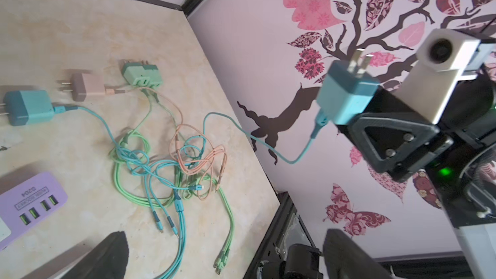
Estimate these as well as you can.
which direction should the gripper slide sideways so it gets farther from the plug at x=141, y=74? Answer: right
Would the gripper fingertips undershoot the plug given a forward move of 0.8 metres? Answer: No
